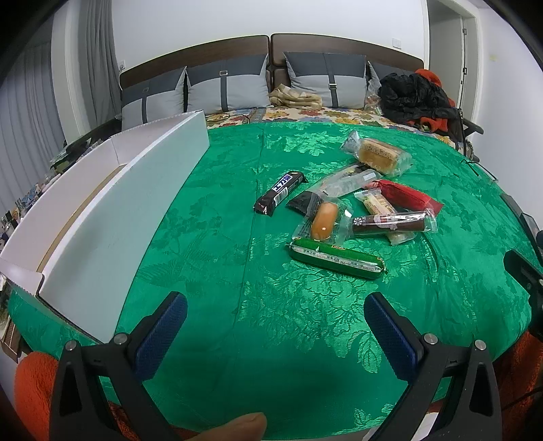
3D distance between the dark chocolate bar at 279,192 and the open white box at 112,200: 21.0 cm.
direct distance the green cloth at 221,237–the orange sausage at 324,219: 12.4 cm.
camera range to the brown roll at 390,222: 21.2 cm.
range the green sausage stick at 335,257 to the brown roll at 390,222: 8.3 cm.
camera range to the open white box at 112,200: 17.0 cm.
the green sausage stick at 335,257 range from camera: 19.3 cm.
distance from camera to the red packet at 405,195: 24.5 cm.
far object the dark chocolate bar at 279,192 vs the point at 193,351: The dark chocolate bar at 279,192.
